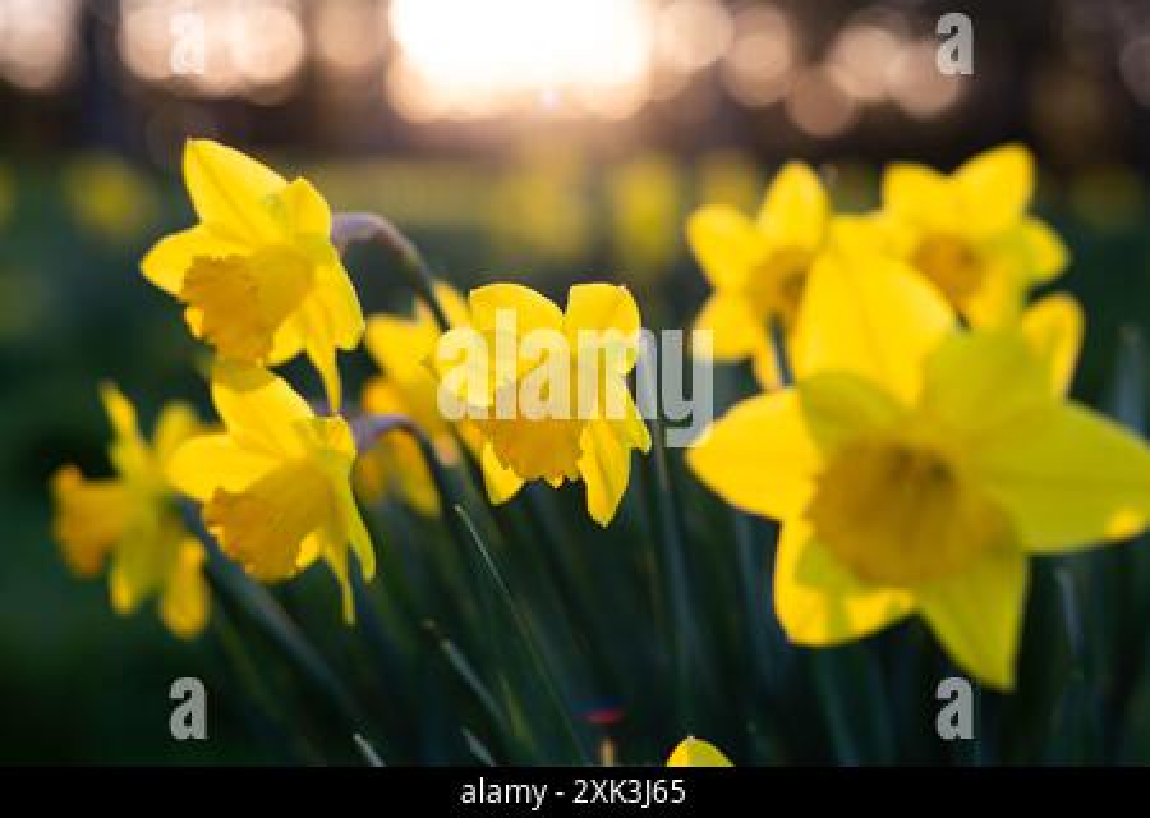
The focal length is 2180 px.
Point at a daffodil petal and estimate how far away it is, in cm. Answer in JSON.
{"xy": [870, 323], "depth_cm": 48.0}
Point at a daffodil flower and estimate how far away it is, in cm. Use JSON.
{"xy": [259, 267], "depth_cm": 57.8}
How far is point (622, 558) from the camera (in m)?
0.66
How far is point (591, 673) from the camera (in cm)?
62.3
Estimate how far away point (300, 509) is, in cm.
56.4
